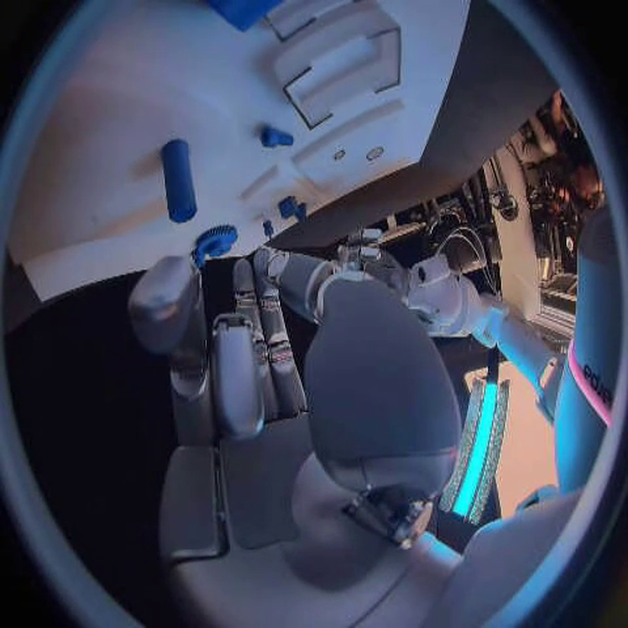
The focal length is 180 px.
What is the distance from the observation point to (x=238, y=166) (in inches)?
5.03

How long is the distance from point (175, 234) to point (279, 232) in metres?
0.21

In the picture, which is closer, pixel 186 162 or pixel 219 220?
pixel 186 162

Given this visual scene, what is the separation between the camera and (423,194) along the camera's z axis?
0.42 meters

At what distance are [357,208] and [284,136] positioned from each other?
1.061 feet

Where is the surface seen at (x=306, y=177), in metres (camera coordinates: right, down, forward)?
(-0.003, -0.130, 0.185)

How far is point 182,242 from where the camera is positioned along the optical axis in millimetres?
188

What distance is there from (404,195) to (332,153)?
0.36 metres

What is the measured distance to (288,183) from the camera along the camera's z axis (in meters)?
0.19

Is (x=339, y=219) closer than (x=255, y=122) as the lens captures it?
No

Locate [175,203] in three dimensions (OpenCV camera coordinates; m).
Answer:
(-0.069, -0.046, 0.068)

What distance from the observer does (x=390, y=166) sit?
8.56 inches

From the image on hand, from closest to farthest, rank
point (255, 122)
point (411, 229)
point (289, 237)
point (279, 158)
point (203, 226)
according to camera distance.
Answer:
point (255, 122), point (279, 158), point (203, 226), point (289, 237), point (411, 229)

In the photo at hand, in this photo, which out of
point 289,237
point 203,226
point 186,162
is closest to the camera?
point 186,162

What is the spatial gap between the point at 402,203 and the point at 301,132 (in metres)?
0.48

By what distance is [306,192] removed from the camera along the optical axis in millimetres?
224

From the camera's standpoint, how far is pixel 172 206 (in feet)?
0.22

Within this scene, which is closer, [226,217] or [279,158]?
[279,158]

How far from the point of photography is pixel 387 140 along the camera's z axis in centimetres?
15.0

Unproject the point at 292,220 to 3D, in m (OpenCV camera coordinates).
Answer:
(-0.032, -0.140, 0.312)

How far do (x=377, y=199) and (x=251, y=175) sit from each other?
32.7 centimetres

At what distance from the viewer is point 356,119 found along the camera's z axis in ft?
0.39

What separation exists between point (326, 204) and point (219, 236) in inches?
7.75
